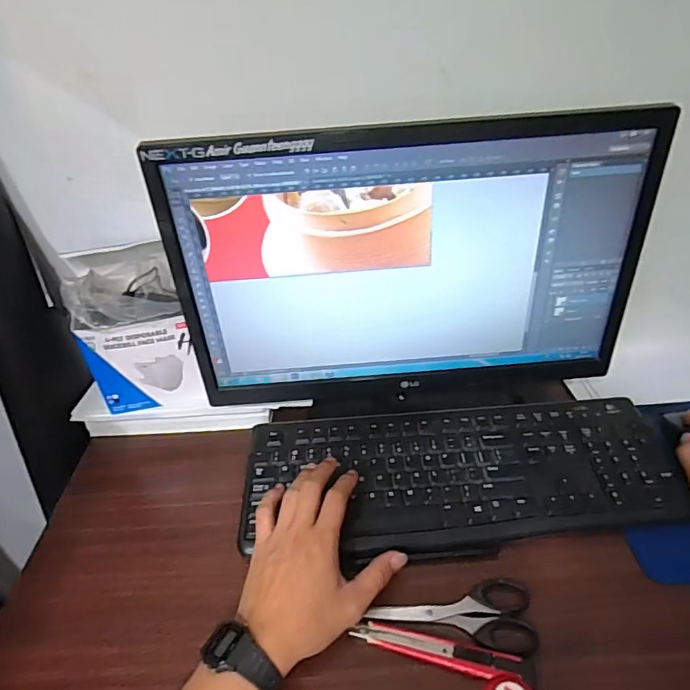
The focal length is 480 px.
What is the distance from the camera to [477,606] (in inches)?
16.15

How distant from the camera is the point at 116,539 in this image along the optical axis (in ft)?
1.584

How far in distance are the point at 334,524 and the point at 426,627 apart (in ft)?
0.369

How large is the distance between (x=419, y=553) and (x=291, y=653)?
0.472ft

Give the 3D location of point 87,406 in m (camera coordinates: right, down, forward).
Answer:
(-0.311, 0.074, 0.584)

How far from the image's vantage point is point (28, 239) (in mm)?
520

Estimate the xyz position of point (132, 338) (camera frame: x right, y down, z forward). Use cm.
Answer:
(-22.5, -0.8, 50.9)

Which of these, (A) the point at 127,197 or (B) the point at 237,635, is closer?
(B) the point at 237,635

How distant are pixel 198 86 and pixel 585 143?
36.4cm

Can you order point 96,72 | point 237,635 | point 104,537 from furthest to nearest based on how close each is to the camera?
point 104,537, point 96,72, point 237,635

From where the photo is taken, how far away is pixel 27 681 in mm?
394

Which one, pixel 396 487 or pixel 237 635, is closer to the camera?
pixel 237 635

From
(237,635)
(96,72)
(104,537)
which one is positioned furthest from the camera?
(104,537)

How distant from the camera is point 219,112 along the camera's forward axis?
1.596ft

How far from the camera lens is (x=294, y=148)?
379 mm

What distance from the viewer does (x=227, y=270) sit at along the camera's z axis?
442mm

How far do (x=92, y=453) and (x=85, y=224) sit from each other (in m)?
0.273

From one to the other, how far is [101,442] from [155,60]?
43.9cm

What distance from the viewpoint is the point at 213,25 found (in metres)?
0.447

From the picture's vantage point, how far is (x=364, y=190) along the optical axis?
15.89 inches

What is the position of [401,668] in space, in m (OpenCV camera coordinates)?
(0.045, 0.255, 0.380)

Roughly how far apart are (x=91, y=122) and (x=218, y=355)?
256 mm

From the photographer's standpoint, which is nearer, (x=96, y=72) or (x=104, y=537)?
(x=96, y=72)
